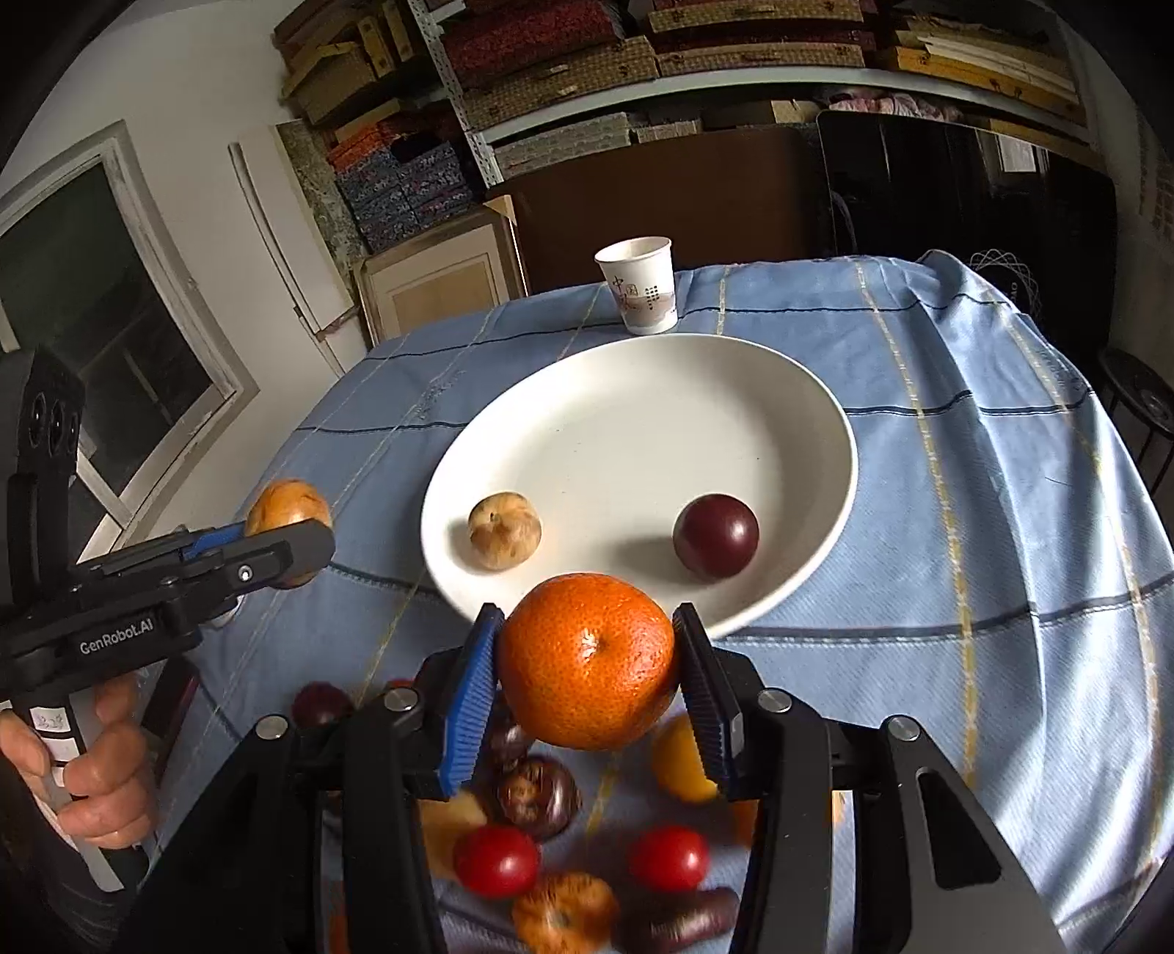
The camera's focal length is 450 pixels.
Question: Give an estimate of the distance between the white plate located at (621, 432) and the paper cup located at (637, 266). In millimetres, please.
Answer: Approx. 169 millimeters

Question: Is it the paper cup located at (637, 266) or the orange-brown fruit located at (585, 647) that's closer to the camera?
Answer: The orange-brown fruit

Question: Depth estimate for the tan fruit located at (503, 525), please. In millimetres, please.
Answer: Approx. 237 millimeters

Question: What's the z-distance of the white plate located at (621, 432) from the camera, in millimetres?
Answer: Approx. 313 millimeters

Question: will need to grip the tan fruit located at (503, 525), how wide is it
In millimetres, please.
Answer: Approx. 39 millimeters

